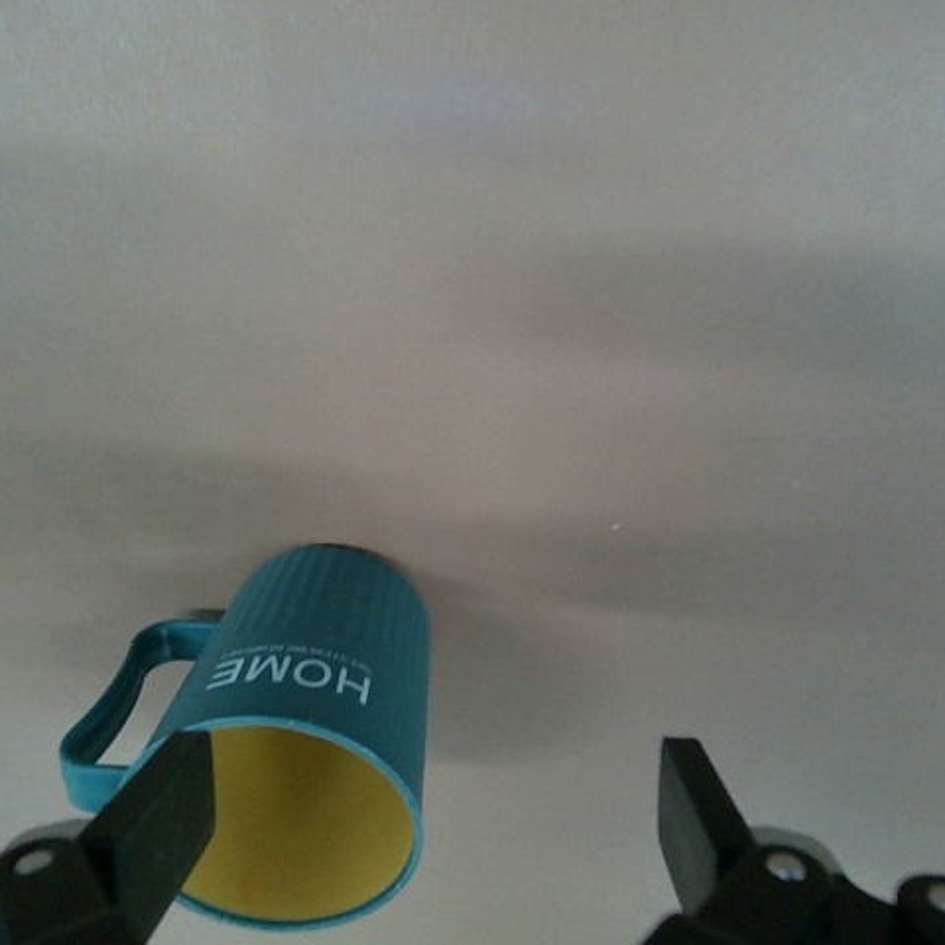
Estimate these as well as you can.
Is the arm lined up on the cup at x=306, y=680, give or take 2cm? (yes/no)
No.
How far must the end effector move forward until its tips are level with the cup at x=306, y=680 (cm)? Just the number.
4.3
